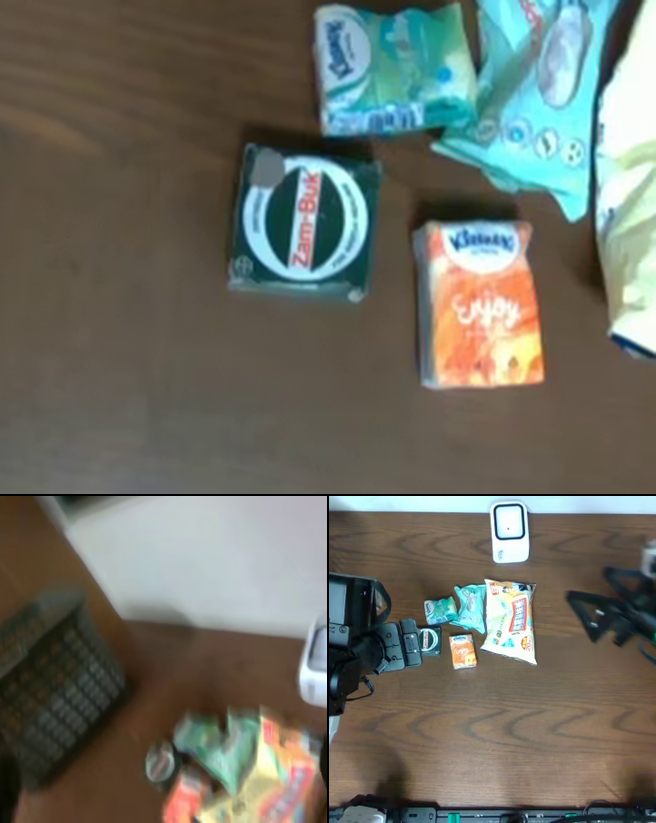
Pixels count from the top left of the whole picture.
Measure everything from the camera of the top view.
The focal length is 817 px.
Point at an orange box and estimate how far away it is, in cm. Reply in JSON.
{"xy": [479, 304], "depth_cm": 35.9}
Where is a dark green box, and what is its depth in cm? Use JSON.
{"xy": [304, 221], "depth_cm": 36.4}
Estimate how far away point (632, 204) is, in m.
0.376
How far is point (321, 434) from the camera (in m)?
0.383
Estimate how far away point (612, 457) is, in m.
0.395
